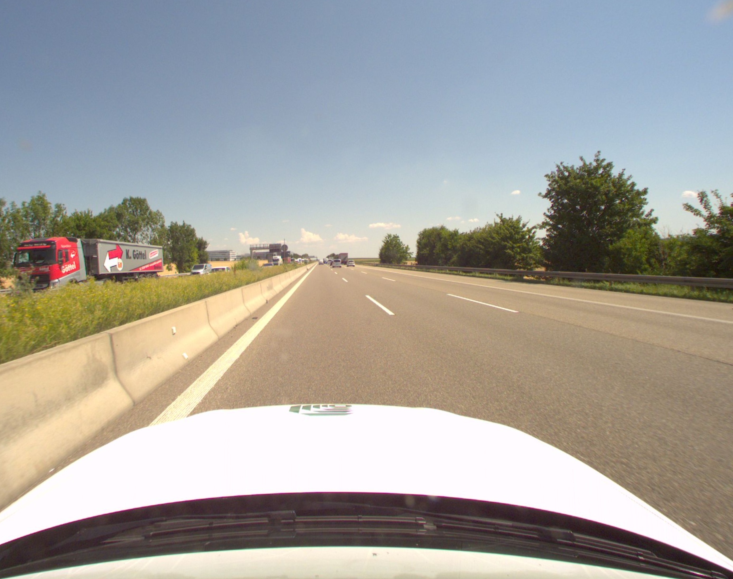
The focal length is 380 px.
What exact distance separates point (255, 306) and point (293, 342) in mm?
5084

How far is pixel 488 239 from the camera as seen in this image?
3861cm

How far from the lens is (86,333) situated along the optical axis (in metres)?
3.88

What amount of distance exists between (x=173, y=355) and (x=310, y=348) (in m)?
2.36

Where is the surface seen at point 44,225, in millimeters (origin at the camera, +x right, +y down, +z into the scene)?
(-29765, -5693, 31393)

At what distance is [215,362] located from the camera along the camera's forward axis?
19.1 ft

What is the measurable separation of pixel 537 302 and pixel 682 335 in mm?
6044

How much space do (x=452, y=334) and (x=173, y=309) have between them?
17.8 feet

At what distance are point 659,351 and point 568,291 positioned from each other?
1338cm

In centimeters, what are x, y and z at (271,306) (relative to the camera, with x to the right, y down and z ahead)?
(-343, 58, 1322)

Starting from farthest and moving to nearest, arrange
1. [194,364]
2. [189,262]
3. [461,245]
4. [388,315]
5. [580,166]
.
[189,262] → [461,245] → [580,166] → [388,315] → [194,364]

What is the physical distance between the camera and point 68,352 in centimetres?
317

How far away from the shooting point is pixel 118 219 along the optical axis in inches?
1669

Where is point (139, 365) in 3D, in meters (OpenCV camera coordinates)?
(-2.76, 0.91, 4.38)

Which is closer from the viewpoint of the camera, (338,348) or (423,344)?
(338,348)

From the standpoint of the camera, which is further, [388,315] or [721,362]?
[388,315]

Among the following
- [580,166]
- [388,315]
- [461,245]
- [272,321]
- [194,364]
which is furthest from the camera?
[461,245]

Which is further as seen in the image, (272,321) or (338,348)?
(272,321)

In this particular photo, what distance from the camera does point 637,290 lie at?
60.9 feet

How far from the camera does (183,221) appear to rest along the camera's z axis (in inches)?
2591

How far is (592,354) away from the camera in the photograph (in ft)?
22.0

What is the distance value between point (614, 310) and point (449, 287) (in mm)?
10168

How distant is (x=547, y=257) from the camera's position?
2856cm
